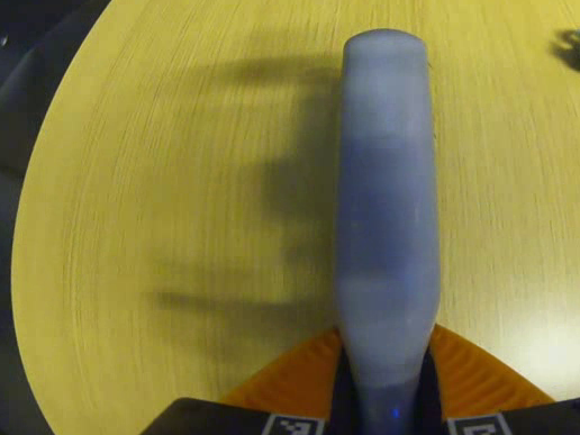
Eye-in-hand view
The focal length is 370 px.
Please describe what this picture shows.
A pale bluish-grey object extends from between the orange fingers of a gripper, above a yellowish wood-grain table on which shadows fall.

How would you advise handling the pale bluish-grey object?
It should be gripped gently but securely around its sides and moved steadily so that it does not slip.

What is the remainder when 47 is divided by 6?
The remainder is 5.

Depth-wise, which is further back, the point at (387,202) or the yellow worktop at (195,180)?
The yellow worktop.

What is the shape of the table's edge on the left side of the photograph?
The edge of the table on the left is curved.

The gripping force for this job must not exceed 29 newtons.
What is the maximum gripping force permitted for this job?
The maximum permitted gripping force is 29 newtons.

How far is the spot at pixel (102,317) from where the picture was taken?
19.9 cm.

